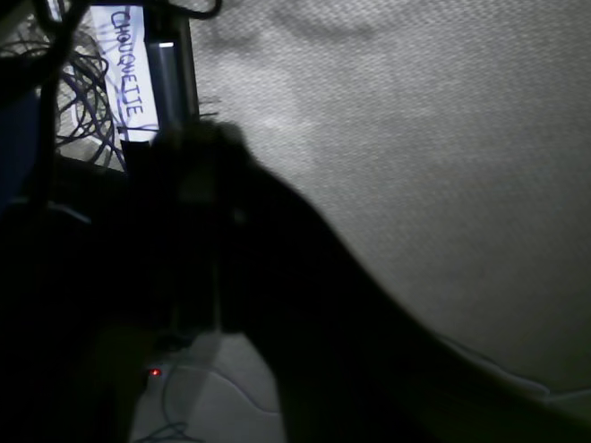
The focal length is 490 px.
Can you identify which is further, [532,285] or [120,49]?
[532,285]

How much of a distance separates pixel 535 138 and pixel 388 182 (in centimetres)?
22.3

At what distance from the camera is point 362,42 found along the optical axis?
2.298 feet

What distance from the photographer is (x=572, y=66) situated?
0.755m

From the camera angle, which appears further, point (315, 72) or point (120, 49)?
point (315, 72)

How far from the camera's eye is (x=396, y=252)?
95.1 centimetres

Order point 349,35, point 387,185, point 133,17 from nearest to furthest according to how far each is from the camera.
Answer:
point 133,17 → point 349,35 → point 387,185

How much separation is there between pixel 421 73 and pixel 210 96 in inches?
12.11

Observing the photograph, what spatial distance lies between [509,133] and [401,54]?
224 mm

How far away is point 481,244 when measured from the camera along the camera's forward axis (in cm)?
95.4

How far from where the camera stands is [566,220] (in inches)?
36.62

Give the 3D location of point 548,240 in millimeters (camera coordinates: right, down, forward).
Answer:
(433, 29, 957)

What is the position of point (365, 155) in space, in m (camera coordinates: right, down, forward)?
(0.108, -0.108, 0.814)

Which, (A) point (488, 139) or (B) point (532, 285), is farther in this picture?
(B) point (532, 285)

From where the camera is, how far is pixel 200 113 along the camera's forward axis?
0.739 meters

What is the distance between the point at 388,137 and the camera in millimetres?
797

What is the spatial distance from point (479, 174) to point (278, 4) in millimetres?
435

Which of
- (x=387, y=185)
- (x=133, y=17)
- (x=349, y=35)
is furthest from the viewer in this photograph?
(x=387, y=185)

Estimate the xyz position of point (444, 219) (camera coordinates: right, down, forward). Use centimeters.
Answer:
(25.0, -0.6, 91.1)

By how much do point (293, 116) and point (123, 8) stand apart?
0.996ft

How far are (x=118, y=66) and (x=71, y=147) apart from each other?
148mm

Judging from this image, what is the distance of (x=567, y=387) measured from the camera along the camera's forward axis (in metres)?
1.227

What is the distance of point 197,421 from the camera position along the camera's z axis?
1.152 m
